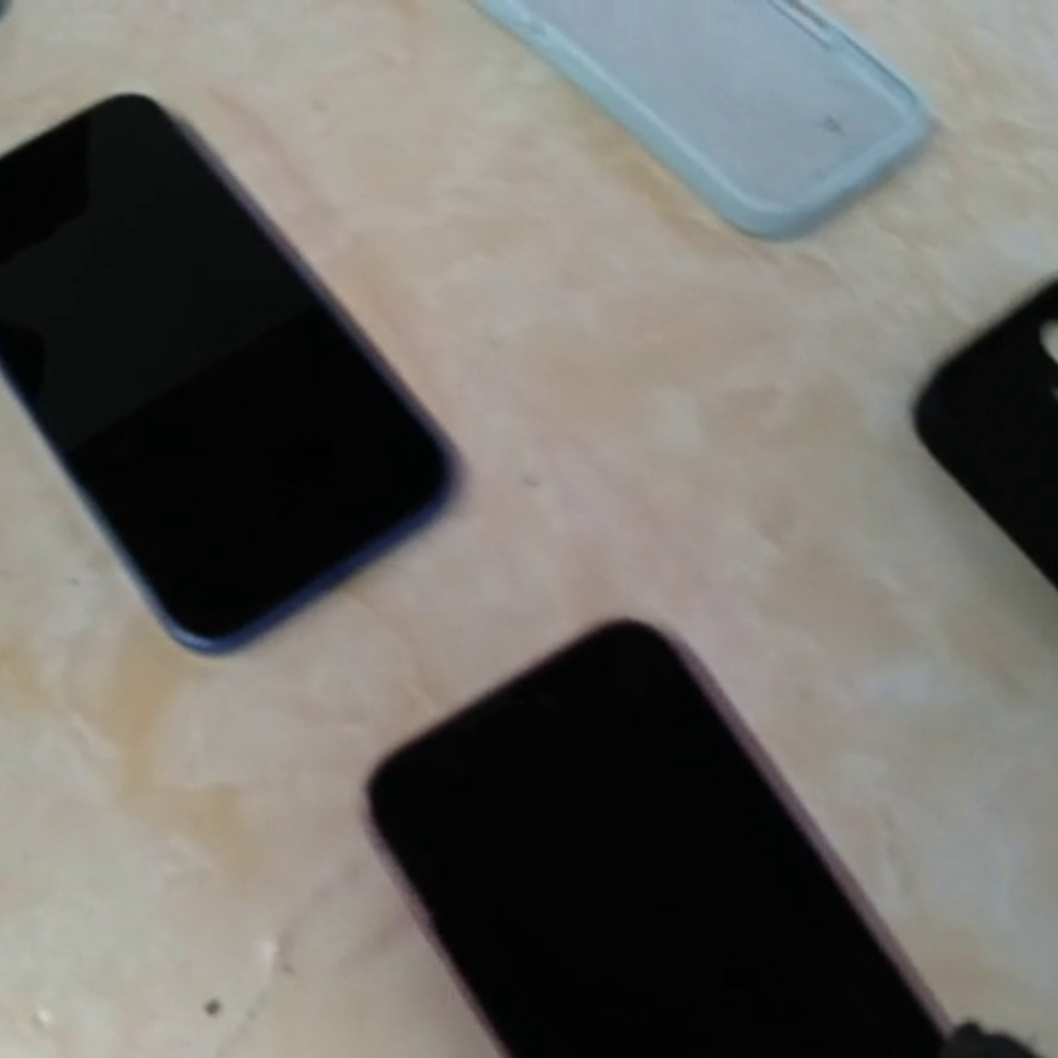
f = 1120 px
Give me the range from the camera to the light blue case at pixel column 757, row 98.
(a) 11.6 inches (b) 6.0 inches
a
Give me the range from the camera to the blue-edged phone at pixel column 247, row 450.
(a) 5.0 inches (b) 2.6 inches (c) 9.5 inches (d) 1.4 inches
c
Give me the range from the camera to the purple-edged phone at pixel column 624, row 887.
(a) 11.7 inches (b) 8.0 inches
b
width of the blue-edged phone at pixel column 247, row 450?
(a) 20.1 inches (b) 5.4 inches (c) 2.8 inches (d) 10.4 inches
c
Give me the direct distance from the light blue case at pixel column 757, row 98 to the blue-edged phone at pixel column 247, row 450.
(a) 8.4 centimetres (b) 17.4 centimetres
b
